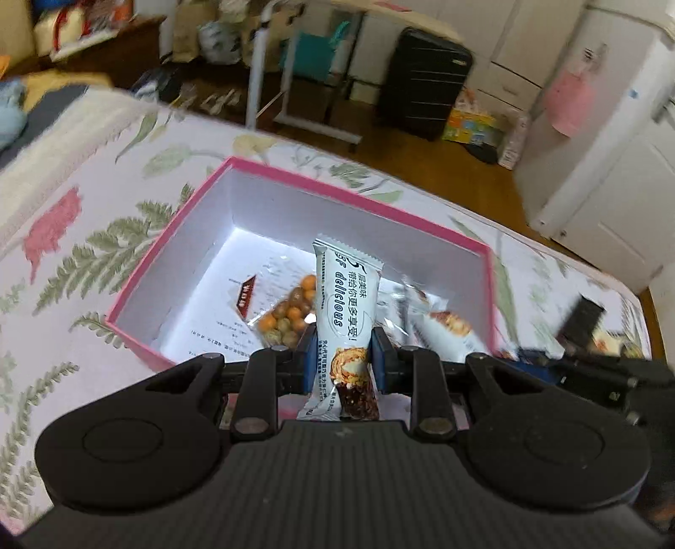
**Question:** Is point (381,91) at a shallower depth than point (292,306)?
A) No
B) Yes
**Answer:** A) No

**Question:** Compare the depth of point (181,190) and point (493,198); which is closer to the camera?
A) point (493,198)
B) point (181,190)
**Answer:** B) point (181,190)

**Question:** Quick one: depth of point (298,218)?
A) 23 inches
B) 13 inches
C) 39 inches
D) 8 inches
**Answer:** B) 13 inches

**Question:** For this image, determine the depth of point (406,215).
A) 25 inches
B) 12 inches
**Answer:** B) 12 inches

